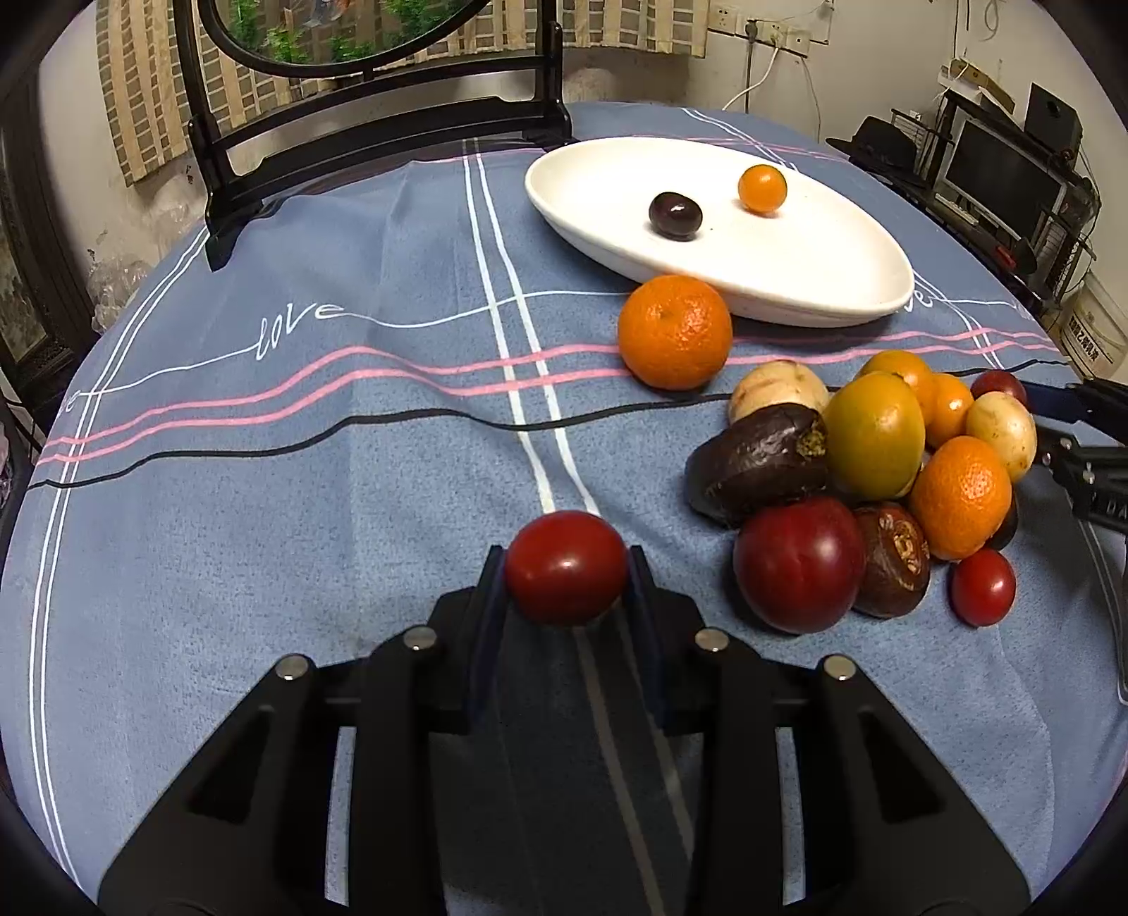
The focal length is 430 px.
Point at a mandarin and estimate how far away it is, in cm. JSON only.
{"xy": [675, 332], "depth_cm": 14.5}
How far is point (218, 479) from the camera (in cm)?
13.9
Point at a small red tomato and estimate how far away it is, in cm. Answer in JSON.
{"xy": [558, 585], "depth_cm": 10.0}
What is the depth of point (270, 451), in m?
0.149
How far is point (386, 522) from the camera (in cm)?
13.0
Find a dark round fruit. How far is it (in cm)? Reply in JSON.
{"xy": [675, 215], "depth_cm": 21.6}
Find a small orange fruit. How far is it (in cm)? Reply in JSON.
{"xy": [762, 189], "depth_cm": 24.3}
